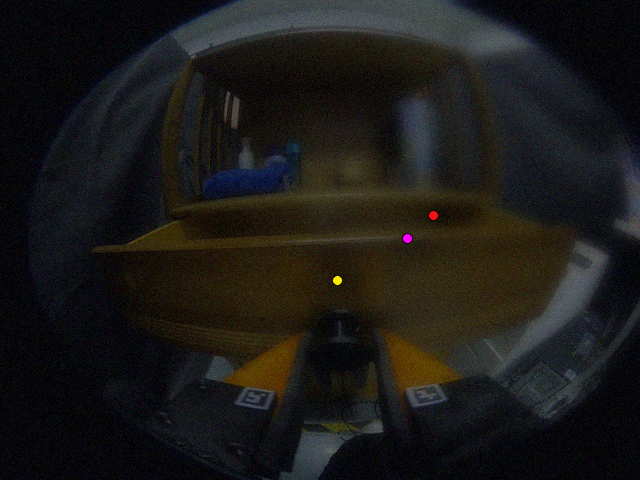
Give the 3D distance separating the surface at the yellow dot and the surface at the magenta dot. 0.053 m
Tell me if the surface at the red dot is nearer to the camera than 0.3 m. no
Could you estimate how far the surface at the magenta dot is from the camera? 0.125 m
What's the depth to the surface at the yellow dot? 0.136 m
